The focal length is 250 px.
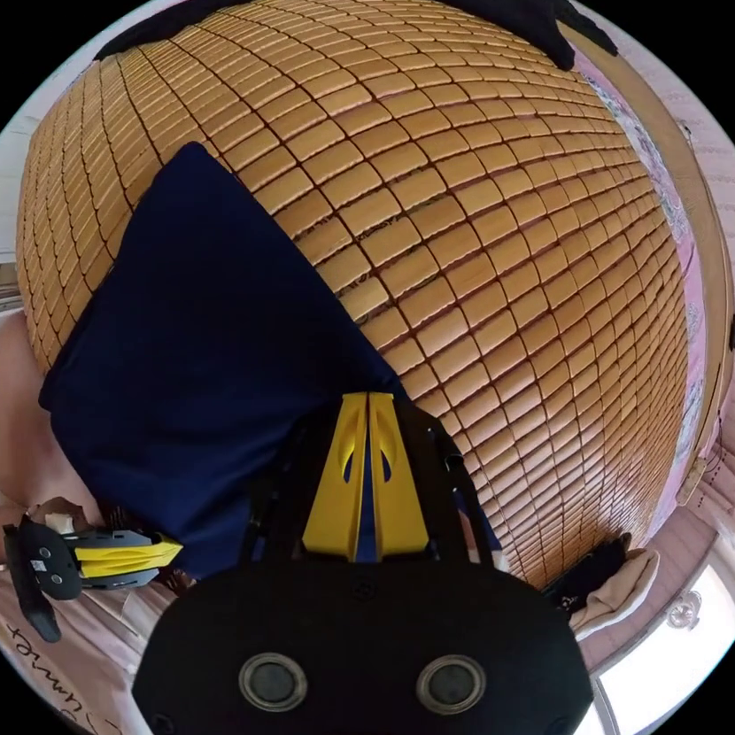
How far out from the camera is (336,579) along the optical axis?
0.132ft

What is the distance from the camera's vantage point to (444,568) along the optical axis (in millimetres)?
42

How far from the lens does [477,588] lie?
0.037 m

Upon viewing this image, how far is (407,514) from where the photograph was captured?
0.062 m

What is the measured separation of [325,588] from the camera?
0.039m

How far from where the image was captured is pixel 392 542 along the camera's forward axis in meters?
0.054

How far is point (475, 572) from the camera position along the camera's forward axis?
4.1 cm

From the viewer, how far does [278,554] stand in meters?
0.049

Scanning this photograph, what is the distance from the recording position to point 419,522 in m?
0.059
